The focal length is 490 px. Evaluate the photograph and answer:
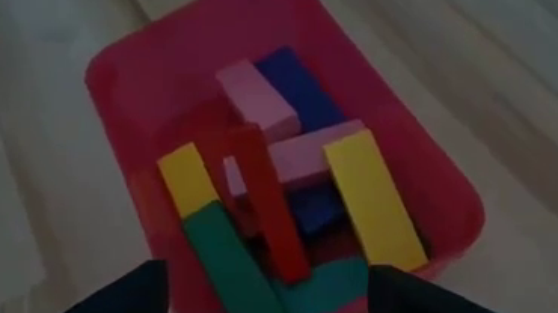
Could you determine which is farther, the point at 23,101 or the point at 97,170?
the point at 23,101

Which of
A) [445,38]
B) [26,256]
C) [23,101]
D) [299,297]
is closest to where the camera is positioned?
[299,297]

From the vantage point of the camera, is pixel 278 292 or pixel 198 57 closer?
pixel 278 292

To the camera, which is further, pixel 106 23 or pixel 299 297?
pixel 106 23

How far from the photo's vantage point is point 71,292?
0.270m

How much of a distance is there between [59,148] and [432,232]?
243mm

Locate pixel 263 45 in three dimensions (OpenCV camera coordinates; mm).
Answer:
(-11, -67, 306)

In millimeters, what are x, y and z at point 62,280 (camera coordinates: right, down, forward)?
(-128, 74, 274)

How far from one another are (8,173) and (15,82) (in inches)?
3.29

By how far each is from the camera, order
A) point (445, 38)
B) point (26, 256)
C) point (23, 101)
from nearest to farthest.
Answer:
point (26, 256)
point (445, 38)
point (23, 101)

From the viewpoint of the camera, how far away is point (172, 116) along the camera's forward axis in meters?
0.309

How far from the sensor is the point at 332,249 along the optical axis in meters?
0.249

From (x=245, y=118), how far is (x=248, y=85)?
0.028m

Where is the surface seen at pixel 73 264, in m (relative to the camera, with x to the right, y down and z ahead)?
(-0.124, 0.064, 0.279)

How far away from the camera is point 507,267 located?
0.243 metres

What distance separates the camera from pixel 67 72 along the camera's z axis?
0.359m

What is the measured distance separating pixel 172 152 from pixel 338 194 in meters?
0.101

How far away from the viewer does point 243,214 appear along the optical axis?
0.254 meters

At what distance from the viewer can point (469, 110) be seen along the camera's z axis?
289 mm

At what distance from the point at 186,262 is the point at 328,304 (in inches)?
2.77

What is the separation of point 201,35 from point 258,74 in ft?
0.131

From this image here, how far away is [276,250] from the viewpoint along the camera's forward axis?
230 millimetres

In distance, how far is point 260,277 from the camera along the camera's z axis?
0.226 meters
